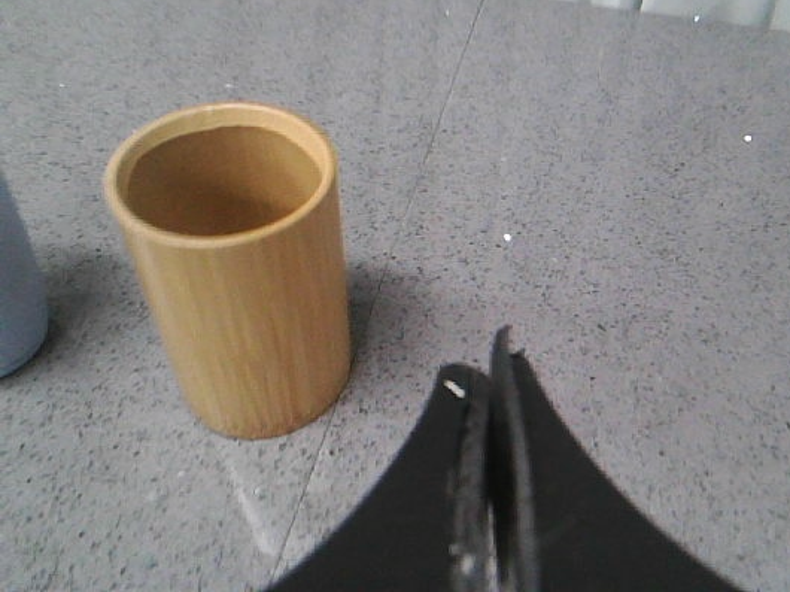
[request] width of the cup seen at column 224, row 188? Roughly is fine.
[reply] 8 centimetres.
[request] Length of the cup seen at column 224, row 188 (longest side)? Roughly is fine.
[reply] 15 centimetres.
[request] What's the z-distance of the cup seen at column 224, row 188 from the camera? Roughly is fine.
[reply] 31 centimetres.
